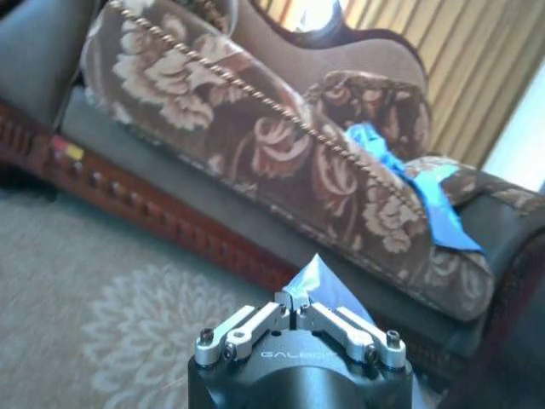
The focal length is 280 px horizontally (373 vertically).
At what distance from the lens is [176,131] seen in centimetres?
55.8

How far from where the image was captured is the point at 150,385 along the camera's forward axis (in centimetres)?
49.1

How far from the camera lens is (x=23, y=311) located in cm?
45.8

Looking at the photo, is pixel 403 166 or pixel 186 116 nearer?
pixel 186 116

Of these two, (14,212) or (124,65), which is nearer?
(124,65)

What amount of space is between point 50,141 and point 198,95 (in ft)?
1.053

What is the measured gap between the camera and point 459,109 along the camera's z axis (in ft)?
8.409

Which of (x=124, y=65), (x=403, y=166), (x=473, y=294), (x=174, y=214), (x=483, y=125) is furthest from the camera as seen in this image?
(x=483, y=125)

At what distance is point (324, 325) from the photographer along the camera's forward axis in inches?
5.65

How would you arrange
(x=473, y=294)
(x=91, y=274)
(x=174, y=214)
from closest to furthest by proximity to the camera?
(x=91, y=274) → (x=174, y=214) → (x=473, y=294)

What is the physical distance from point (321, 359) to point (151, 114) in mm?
530

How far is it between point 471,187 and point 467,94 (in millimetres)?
1809

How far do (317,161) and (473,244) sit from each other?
65.9cm

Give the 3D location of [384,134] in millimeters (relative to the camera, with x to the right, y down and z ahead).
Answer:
(558, -285, 1435)

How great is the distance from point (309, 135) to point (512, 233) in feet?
2.880

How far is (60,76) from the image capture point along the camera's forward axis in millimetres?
547

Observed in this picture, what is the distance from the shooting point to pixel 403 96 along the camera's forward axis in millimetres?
1481

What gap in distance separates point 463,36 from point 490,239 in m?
1.962

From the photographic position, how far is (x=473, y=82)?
2.499 metres

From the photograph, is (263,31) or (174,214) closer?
(174,214)

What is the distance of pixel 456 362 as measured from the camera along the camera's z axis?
1127mm

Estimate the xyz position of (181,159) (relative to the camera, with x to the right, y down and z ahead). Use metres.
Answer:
(-0.224, -0.084, 0.654)

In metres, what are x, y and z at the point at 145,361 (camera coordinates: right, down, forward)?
(-0.248, 0.218, 0.518)
